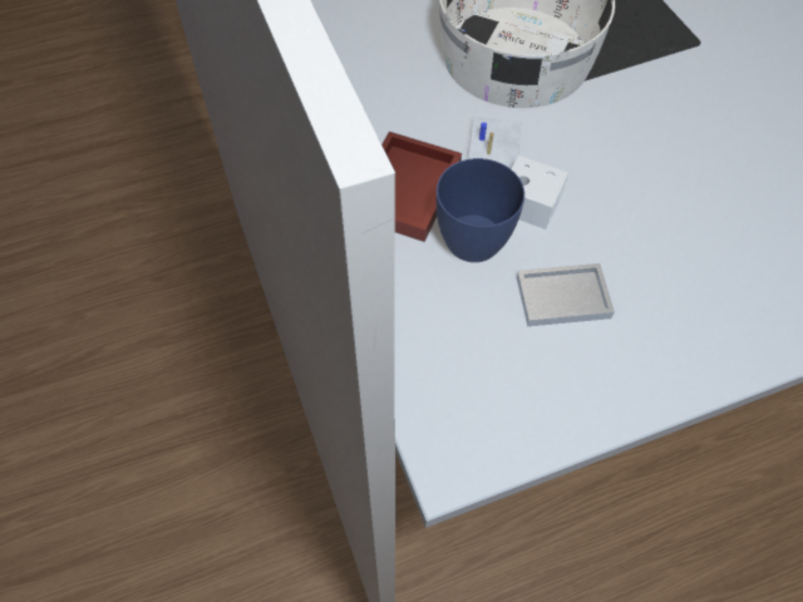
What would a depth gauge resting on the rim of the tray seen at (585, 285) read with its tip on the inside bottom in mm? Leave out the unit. 9
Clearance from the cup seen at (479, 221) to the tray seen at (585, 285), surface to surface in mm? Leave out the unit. 32
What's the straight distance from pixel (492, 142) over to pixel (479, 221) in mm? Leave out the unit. 108
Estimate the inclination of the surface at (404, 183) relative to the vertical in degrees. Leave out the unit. 90
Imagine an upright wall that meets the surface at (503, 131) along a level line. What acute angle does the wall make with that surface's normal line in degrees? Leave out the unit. 0
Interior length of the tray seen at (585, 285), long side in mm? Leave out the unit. 86
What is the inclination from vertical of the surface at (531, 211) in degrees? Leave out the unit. 0
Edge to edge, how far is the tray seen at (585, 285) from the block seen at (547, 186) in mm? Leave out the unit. 64
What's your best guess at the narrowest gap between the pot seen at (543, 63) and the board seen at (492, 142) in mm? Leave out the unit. 32
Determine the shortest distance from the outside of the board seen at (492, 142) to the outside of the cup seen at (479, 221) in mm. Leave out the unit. 71
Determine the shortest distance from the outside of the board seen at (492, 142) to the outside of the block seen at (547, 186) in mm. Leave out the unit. 7
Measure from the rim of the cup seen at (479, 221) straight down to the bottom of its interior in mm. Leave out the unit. 85
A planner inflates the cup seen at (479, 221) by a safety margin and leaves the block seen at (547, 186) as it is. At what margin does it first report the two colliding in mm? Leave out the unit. 8
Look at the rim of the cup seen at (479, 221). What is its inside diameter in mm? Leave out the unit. 94
